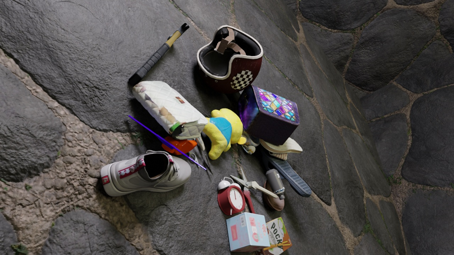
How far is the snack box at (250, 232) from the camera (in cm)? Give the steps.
Opposite edges: (227, 232), (268, 232)
Real size across the view ≈ 11.7 cm
Size in pixels = 268 - 227 = 41 px
Focal length ≈ 330 px
Depth = focal length * real size / size in pixels = 330 * 11.7 / 41 = 94.2 cm
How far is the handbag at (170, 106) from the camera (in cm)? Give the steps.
Opposite edges: (139, 82), (198, 137)
Real size across the view ≈ 21.7 cm
Size in pixels = sqrt((198 - 139)^2 + (137 - 82)^2) = 81 px
Depth = focal length * real size / size in pixels = 330 * 21.7 / 81 = 88.4 cm
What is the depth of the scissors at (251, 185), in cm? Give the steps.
Opposite edges: (231, 175), (254, 213)
Real size across the view ≈ 15.2 cm
Size in pixels = sqrt((254 - 231)^2 + (213 - 175)^2) = 44 px
Depth = focal length * real size / size in pixels = 330 * 15.2 / 44 = 114.0 cm
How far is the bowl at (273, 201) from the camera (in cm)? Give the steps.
Opposite edges: (263, 186), (283, 208)
Real size across the view ≈ 10.8 cm
Size in pixels = sqrt((283 - 263)^2 + (208 - 186)^2) = 30 px
Depth = focal length * real size / size in pixels = 330 * 10.8 / 30 = 118.8 cm
